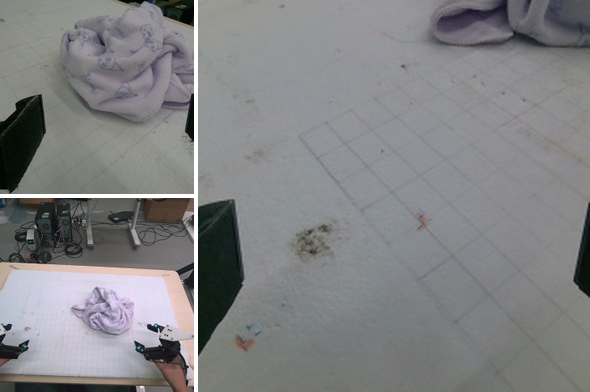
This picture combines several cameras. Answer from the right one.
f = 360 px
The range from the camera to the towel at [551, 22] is 27.6cm.
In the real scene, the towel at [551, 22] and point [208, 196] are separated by 27.4cm, point to point.
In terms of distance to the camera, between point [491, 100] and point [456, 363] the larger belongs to point [491, 100].
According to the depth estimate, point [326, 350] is 14.4cm from the camera.
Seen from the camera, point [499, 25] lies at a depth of 28.8cm.
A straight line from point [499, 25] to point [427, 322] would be 24.5cm long.
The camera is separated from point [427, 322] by 15.2cm.
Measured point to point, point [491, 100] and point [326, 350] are 18.6cm apart.
